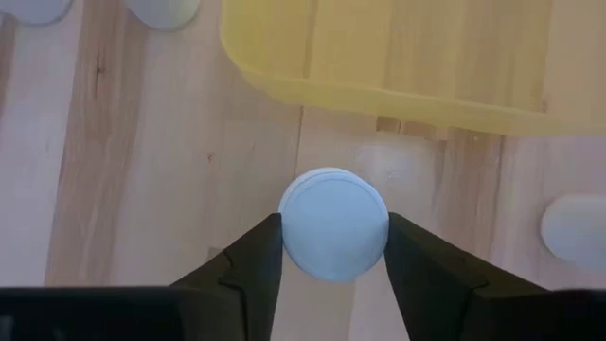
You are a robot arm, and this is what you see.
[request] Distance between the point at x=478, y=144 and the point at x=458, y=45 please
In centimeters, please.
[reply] 6.0 centimeters.
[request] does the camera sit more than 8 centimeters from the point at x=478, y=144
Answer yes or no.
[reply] Yes.
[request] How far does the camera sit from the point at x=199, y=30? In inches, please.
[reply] 7.0 inches.
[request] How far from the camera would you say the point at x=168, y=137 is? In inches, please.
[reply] 7.0 inches.
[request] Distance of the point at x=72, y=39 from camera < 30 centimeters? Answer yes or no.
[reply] Yes.
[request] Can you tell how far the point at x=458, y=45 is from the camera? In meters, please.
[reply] 0.183 meters.
